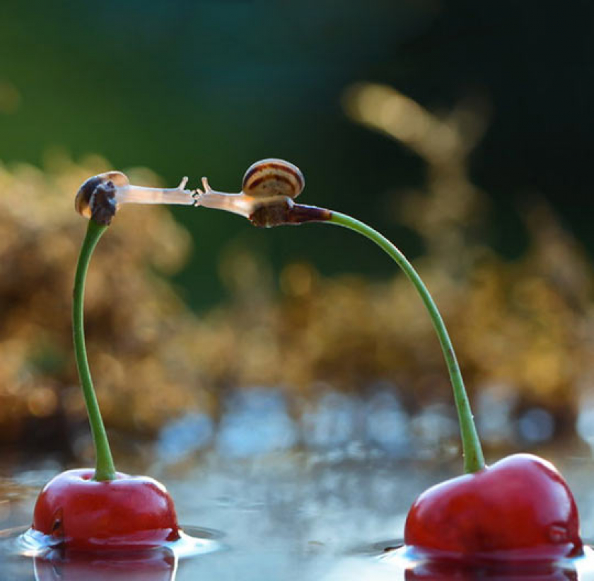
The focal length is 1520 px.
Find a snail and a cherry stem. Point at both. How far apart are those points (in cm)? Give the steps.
Snail: pixel (264, 194), depth: about 19.3 cm
Cherry stem: pixel (442, 335), depth: about 21.0 cm
Gap in the image plane: about 3.0 cm
Depth gap = 21.0 - 19.3 = 1.7 cm
Total distance = sqrt(gap in the image plane^2 + depth gap^2) = sqrt(3.0^2 + 1.7^2) = 3.4 cm
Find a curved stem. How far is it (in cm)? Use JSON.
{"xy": [83, 361], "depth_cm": 21.4}
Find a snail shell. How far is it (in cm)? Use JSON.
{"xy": [273, 179], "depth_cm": 19.2}
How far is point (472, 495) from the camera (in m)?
0.198
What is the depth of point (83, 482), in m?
0.209
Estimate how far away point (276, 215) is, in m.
0.193
